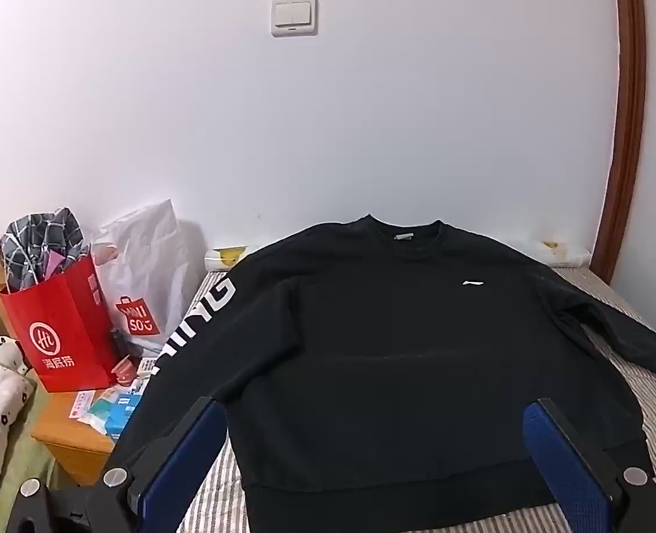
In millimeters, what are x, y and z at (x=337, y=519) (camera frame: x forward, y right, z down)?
(262, 2, 226)

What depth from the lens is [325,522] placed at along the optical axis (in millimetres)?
259

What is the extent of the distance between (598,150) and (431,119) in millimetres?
473

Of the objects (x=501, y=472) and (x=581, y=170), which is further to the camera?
(x=581, y=170)

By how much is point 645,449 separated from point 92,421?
906 millimetres

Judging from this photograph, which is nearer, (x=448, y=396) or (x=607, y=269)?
(x=448, y=396)

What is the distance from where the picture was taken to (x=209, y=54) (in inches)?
24.16

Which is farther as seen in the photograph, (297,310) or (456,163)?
(456,163)

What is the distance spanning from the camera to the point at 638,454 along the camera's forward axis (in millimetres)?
247

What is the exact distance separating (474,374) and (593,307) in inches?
10.81

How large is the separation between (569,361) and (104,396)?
0.867 meters

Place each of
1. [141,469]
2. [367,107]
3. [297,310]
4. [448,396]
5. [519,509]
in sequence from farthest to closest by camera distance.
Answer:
1. [367,107]
2. [297,310]
3. [448,396]
4. [519,509]
5. [141,469]

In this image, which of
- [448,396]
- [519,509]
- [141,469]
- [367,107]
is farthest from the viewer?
[367,107]

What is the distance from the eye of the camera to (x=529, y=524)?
23.0 cm

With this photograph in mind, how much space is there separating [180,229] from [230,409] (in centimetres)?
44.0

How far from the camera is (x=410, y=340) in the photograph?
1.616 feet

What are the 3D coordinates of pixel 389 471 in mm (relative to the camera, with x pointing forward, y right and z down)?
(301, 55, 198)

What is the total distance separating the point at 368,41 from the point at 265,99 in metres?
0.237

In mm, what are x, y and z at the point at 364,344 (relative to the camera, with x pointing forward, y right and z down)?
(488, 51, 109)

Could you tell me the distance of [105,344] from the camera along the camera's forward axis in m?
0.647

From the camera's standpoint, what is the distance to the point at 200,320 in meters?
0.562

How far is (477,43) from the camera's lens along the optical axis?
23.92 inches

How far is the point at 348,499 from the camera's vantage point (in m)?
0.278
